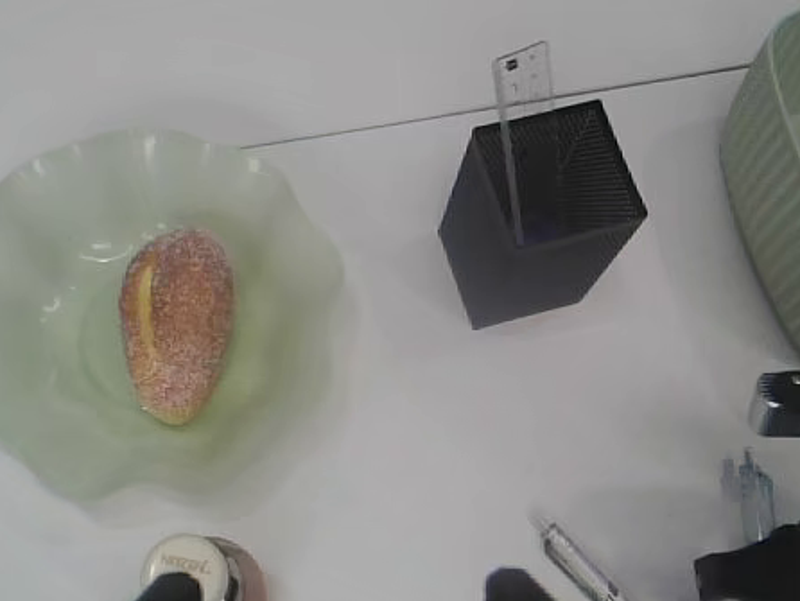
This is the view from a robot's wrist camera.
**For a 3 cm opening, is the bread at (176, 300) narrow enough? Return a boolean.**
false

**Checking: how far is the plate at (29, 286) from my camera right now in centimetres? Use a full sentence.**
The depth of the plate at (29, 286) is 51.9 cm.

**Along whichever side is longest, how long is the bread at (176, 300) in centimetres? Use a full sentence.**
The true length of the bread at (176, 300), not its pixel size, is 10.9 cm.

